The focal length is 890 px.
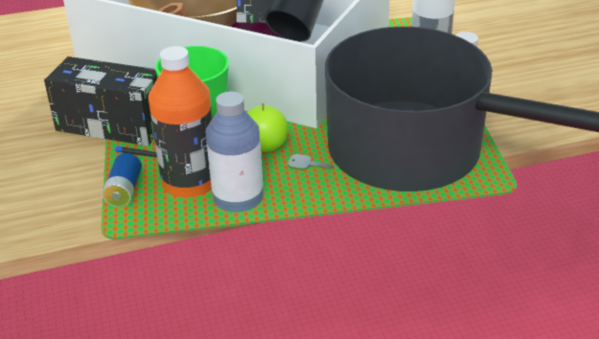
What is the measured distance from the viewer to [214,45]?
45.75 inches

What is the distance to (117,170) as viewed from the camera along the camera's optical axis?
1049 mm

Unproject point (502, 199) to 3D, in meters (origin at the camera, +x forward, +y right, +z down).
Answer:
(2.515, 0.576, 0.086)

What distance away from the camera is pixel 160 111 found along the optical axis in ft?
3.248

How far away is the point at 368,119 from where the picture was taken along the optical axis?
1.008m

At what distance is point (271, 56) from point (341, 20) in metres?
0.105

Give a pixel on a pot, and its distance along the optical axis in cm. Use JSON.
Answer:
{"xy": [421, 84], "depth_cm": 118.4}

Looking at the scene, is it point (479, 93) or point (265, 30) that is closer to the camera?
point (479, 93)

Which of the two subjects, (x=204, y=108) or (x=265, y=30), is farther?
(x=265, y=30)

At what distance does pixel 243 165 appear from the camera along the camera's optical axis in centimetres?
99.7

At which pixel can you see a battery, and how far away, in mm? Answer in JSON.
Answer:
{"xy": [122, 180], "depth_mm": 1036}

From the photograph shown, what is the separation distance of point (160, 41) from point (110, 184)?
255mm

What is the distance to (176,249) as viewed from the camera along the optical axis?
7.839 feet

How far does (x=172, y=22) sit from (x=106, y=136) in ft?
0.560

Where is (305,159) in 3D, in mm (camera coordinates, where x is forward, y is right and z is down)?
(1106, 7, -12)

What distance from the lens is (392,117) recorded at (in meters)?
0.992

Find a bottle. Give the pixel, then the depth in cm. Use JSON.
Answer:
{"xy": [234, 155], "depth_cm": 98.6}

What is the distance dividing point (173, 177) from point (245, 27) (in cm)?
39.0

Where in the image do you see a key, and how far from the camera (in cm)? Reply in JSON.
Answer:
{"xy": [305, 163], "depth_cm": 110.0}

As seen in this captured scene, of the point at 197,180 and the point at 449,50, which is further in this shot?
the point at 449,50

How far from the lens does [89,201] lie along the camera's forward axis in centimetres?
106.2
